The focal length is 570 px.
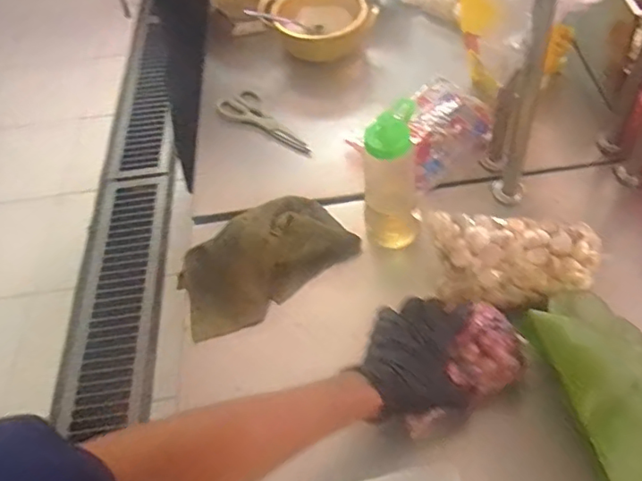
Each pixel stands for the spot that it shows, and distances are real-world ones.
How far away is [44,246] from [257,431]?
1697 mm

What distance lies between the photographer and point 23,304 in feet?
6.037

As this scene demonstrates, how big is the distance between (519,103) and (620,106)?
0.753 feet

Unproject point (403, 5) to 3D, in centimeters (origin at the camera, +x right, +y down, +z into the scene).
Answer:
(17.0, -48.5, 112.3)

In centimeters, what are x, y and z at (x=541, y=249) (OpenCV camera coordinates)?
(26.9, 1.2, 66.9)

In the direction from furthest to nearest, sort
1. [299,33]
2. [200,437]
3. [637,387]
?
1. [299,33]
2. [637,387]
3. [200,437]

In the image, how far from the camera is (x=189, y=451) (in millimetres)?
423

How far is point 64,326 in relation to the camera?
181.3 cm

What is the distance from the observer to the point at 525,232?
26.94 inches

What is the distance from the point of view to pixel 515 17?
59.9cm

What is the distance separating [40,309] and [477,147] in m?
1.484

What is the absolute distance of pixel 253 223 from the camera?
0.812m

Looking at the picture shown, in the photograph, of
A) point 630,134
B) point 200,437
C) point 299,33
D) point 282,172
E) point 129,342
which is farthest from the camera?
point 129,342

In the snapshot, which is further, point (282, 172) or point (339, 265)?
point (282, 172)

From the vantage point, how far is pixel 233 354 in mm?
744

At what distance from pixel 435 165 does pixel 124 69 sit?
1959 millimetres

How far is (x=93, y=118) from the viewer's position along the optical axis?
232.5cm

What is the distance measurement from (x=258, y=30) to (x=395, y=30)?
0.892 ft

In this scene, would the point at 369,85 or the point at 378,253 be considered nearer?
the point at 378,253

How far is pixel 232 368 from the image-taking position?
73.8 cm

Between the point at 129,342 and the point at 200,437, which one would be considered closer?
the point at 200,437

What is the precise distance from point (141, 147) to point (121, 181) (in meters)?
0.172

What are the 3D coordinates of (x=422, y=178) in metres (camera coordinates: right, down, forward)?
(0.153, -0.093, 0.833)
